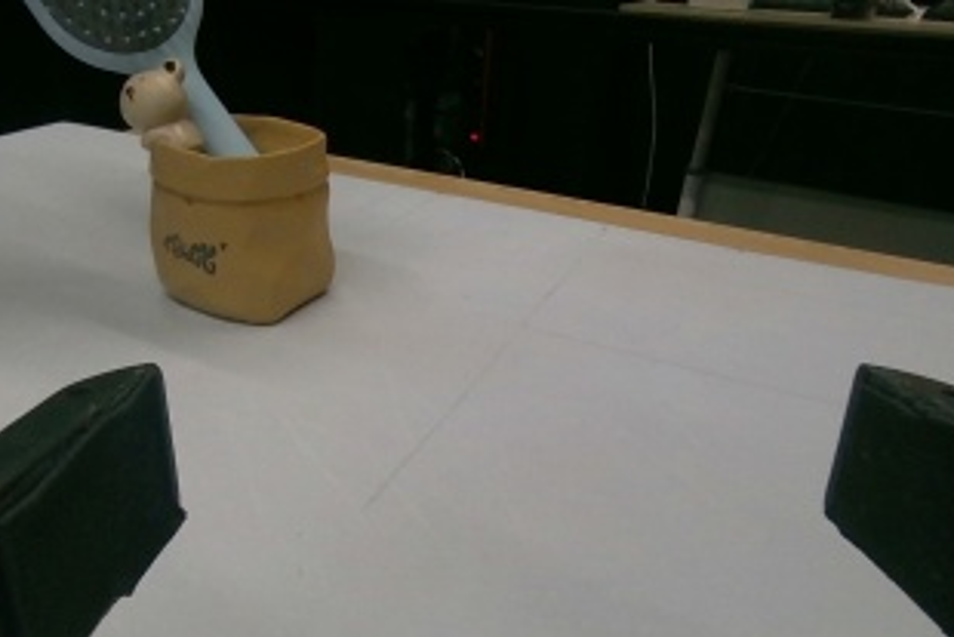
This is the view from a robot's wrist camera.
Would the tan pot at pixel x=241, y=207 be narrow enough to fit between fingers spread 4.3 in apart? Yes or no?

Yes.

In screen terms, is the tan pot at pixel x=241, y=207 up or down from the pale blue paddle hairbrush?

Down.

